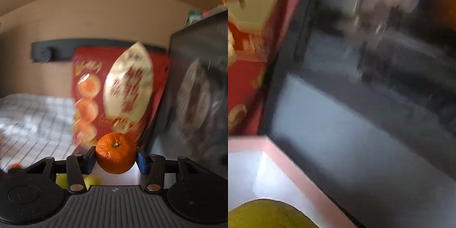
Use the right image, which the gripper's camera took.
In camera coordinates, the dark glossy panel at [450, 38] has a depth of 275 mm.
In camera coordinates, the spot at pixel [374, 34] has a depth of 342 mm.
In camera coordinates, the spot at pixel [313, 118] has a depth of 329 mm.
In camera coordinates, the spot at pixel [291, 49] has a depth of 379 mm.
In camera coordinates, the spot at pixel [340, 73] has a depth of 390 mm.
